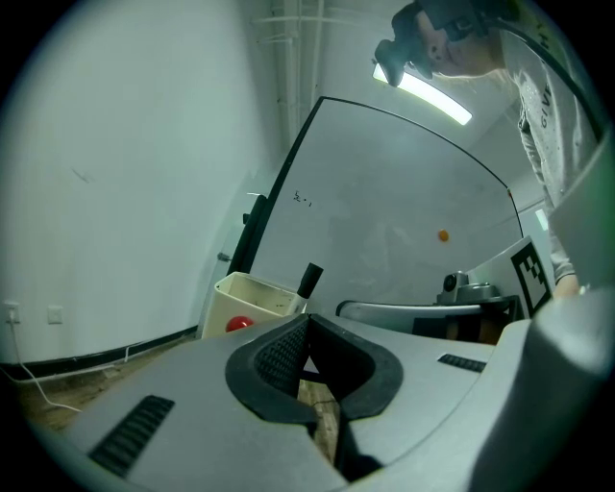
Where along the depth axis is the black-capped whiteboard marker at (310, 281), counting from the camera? I'd estimate 180 mm.
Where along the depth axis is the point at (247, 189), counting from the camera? I'd estimate 2028 mm.
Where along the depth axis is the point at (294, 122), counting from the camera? I'd estimate 2206 mm.
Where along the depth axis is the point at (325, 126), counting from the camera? I'd estimate 417 mm.
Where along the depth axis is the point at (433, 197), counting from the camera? I'd estimate 369 mm.
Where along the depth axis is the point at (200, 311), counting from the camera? I'd estimate 1566 mm.
